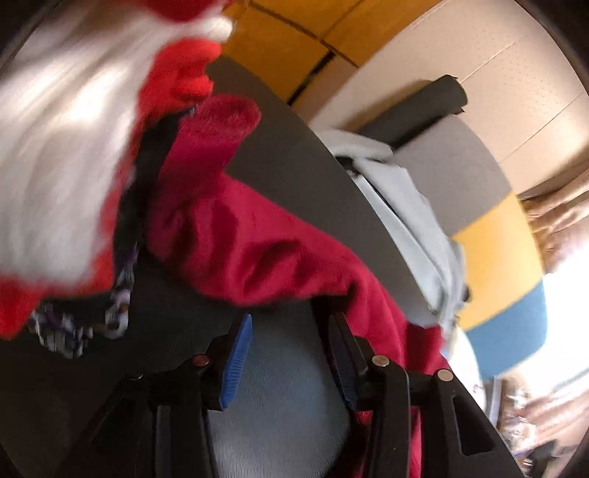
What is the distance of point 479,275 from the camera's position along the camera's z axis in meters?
0.64

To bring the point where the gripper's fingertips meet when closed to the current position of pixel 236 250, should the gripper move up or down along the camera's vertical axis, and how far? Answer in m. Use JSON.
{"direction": "up", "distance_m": 0.037}

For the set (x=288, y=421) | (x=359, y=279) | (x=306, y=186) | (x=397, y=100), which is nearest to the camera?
(x=288, y=421)

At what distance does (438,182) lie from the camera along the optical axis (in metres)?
0.68

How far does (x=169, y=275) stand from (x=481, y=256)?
93.5 cm

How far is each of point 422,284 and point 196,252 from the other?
1.877 ft

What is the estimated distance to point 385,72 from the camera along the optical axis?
2.702 feet

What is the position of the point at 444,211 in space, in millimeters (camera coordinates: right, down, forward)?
(575, -161, 686)

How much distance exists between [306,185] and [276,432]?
0.25m

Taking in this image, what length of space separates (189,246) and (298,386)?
0.399 ft

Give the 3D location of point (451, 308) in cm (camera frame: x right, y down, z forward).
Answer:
(51.9, 17.1, 57.8)

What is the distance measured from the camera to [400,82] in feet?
2.63

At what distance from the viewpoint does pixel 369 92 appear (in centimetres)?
92.3

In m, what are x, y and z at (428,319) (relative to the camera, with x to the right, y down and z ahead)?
(0.220, 0.103, 0.301)

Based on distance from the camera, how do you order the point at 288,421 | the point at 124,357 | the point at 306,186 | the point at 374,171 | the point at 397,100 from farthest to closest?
the point at 397,100, the point at 374,171, the point at 306,186, the point at 288,421, the point at 124,357

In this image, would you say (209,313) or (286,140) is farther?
(286,140)

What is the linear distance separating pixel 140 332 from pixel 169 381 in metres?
0.06

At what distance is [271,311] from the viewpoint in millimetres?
163

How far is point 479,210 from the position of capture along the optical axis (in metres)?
0.60

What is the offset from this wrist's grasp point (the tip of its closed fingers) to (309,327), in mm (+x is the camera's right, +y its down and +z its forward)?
(15, 23, 43)

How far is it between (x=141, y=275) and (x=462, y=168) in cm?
95.0

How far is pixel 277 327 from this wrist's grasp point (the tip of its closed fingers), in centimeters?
3.5

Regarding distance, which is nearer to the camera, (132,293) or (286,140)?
(132,293)

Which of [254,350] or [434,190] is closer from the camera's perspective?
[254,350]

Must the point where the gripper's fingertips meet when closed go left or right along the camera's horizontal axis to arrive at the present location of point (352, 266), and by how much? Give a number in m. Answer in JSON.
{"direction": "right", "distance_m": 0.047}

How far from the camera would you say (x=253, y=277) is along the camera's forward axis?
0.15 m

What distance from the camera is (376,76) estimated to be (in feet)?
2.82
